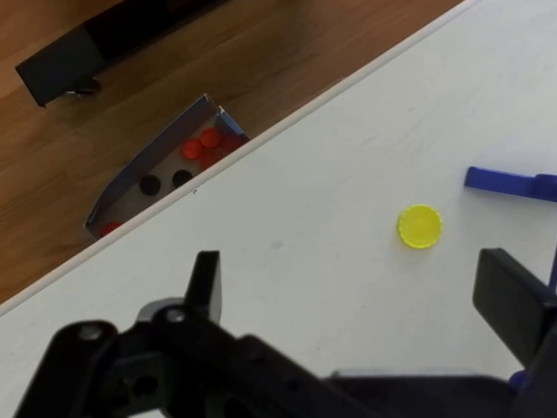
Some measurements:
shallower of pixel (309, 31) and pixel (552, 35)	pixel (552, 35)
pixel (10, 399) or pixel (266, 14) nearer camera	pixel (10, 399)
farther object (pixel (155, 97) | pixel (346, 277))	pixel (155, 97)
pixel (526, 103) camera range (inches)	13.7
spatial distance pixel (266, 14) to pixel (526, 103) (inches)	28.3
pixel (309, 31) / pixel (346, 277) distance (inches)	29.3
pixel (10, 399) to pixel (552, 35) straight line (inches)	18.1
